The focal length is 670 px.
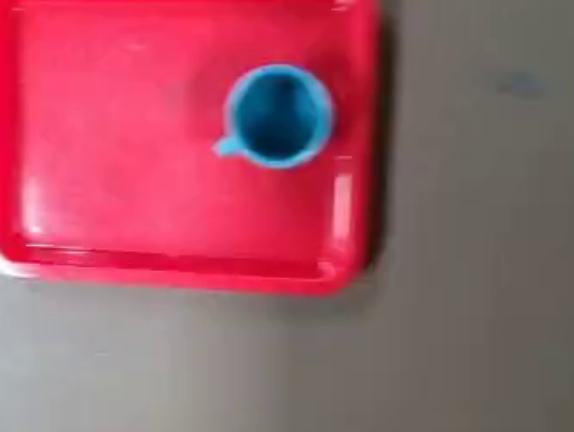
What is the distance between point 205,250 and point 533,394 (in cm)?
31.5

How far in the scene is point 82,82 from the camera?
0.579 meters

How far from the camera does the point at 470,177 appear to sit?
57.9 cm

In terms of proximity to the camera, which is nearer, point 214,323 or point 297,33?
point 297,33

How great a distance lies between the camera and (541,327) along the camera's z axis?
593mm

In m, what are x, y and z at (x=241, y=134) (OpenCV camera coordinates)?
(-0.036, -0.064, 0.530)

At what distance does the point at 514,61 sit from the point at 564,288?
0.196m

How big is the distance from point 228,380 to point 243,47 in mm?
297

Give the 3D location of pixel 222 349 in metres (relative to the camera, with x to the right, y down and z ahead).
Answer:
(-0.059, 0.122, 0.607)

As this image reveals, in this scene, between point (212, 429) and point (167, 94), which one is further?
point (212, 429)

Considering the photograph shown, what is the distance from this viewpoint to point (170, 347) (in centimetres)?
60.9

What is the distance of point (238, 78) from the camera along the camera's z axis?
573mm

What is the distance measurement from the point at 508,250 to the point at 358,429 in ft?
0.681

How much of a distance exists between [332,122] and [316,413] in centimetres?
26.3

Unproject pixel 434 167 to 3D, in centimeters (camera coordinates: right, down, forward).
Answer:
(12.3, -4.1, 58.0)

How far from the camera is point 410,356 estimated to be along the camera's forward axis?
0.601 m

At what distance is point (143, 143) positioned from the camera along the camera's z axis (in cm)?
58.4

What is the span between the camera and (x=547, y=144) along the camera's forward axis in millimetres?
574

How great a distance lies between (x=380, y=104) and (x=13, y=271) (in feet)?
1.149

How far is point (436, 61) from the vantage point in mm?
569
